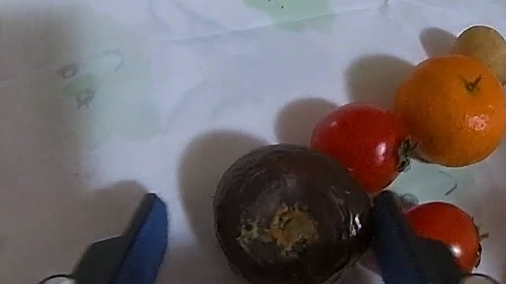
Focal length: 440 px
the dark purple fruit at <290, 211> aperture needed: 4 centimeters
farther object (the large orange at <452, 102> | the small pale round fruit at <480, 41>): the small pale round fruit
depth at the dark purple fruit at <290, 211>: 10 centimeters
